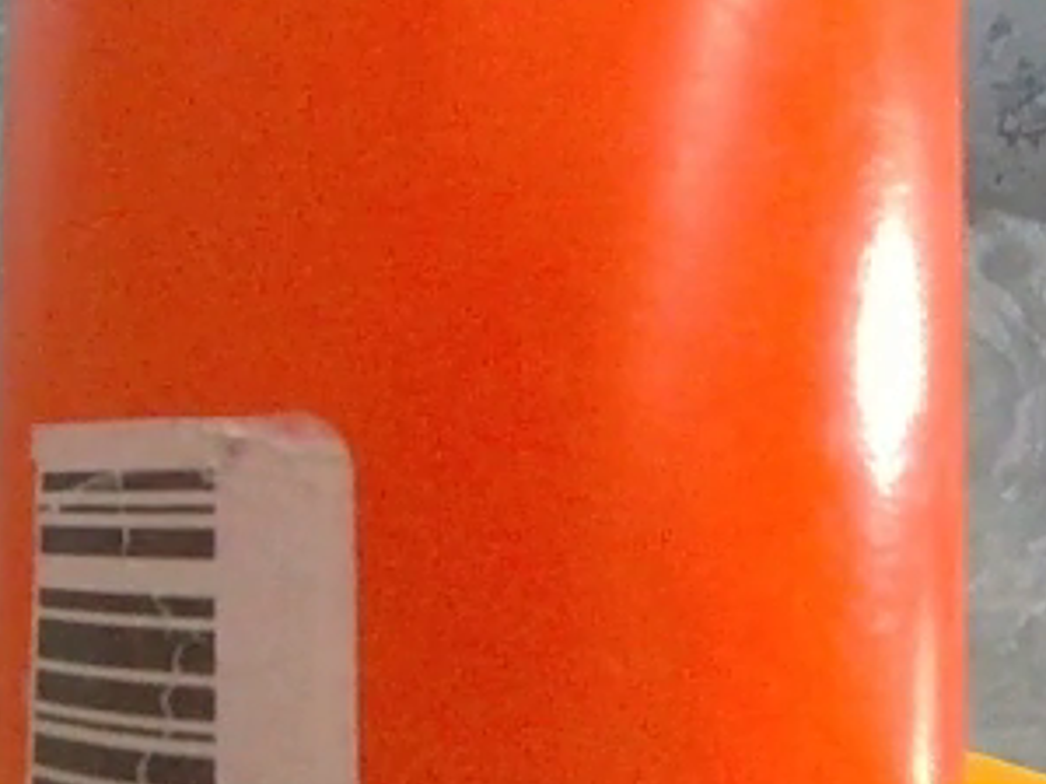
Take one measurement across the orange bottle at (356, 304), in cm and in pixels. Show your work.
Real size ≈ 4.7 cm
Edge pixels: (1, 300), (956, 312)
Size in the image = √((956 − 1)² + (312 − 300)²) = 955 px
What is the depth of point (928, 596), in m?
0.07
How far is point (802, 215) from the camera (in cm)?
6.1
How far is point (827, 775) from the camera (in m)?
0.06
